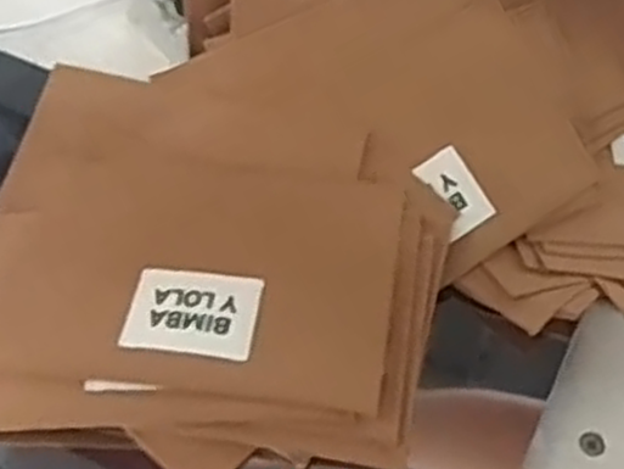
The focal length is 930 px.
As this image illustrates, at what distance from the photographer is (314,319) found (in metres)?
0.429

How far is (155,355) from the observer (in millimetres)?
427

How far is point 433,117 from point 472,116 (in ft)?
0.065

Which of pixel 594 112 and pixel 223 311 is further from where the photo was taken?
pixel 594 112

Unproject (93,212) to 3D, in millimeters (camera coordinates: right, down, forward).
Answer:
(-105, -11, 455)

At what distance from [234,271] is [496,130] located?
148mm

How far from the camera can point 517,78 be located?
465 mm

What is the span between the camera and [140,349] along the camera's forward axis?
428 millimetres

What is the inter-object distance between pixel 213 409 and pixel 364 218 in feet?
0.365

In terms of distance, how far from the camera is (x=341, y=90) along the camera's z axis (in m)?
0.455

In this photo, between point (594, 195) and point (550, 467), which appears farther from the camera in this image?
point (594, 195)

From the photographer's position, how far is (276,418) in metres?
0.413

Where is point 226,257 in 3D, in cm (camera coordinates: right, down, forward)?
(-4.0, 1.1, 44.4)

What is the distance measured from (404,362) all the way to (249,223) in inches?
3.87

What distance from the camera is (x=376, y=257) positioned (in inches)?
17.21

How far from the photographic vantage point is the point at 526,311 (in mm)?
439

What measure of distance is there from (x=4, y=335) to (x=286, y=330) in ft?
0.418

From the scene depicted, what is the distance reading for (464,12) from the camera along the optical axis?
1.515ft

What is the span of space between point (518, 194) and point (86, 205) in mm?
212

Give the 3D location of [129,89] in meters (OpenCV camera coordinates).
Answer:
(-0.092, -0.074, 0.476)

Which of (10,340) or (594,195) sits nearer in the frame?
(10,340)
